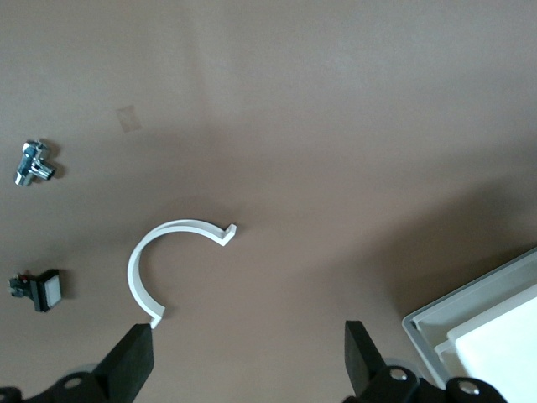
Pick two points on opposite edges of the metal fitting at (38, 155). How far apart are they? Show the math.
True span ≈ 4.9 cm
Edges: (34, 179), (41, 142)
Apparent span = √((41 − 34)² + (179 − 142)²) = 38 px
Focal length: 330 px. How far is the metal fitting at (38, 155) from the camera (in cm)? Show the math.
Distance from the camera = focal length × true span / apparent span = 330 × 4.9 / 38 = 42.6 cm
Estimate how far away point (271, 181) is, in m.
0.436
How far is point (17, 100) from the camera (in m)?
0.382
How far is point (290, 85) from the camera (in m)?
0.399
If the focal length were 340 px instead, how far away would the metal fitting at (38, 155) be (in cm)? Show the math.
Distance from the camera = focal length × true span / apparent span = 340 × 4.9 / 38 = 43.8 cm
